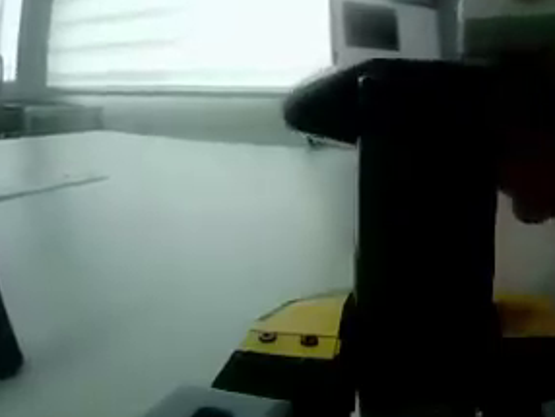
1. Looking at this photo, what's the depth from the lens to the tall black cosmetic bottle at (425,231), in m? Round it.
0.09 metres
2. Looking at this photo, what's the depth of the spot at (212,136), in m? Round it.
1.50 metres
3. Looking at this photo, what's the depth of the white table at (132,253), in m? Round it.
0.32 metres
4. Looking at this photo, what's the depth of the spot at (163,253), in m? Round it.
0.33 metres
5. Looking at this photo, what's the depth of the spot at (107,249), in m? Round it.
0.33 metres
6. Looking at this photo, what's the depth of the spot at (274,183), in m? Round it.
0.58 metres
